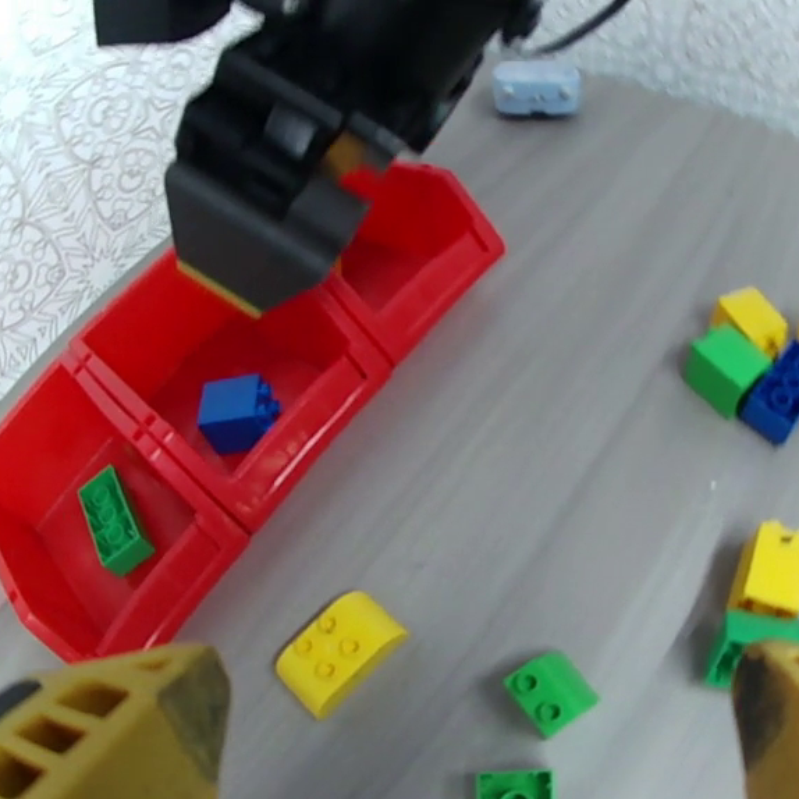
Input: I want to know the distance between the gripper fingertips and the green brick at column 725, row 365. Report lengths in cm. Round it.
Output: about 26 cm
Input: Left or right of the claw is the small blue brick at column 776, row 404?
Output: right
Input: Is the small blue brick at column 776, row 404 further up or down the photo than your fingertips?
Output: up
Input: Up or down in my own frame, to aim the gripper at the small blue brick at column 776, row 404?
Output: down
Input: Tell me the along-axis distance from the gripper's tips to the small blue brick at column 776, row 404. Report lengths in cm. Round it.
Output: about 20 cm
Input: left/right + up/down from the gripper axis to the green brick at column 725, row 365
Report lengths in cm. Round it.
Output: right by 14 cm; down by 3 cm
